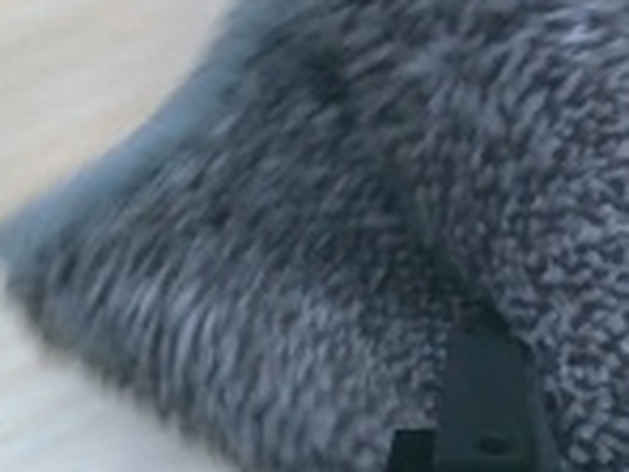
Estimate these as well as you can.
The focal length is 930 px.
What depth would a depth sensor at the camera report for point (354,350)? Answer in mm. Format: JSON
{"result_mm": 95}
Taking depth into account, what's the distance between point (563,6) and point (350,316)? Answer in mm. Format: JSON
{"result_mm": 37}
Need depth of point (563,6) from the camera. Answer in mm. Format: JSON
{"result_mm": 86}
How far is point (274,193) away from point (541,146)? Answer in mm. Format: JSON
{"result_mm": 29}
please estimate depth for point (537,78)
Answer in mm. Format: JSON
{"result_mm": 86}
